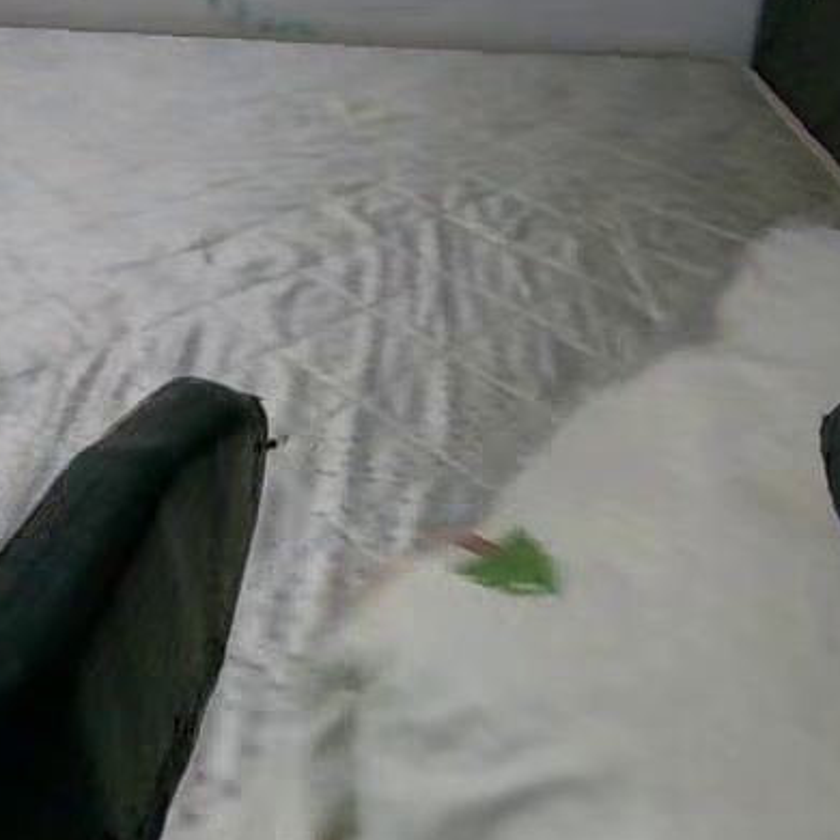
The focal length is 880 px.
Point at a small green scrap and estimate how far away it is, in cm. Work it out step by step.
Location: (509, 567)
Opposite edges: (464, 563), (554, 563)
Size in pixels = 554 - 464 = 90 px
Real size ≈ 4.2 cm
Distance from the camera = focal length * real size / size in pixels = 880 * 4.2 / 90 = 41.1 cm
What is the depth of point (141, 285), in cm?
80.1
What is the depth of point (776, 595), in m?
0.365
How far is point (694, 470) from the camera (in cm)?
42.5
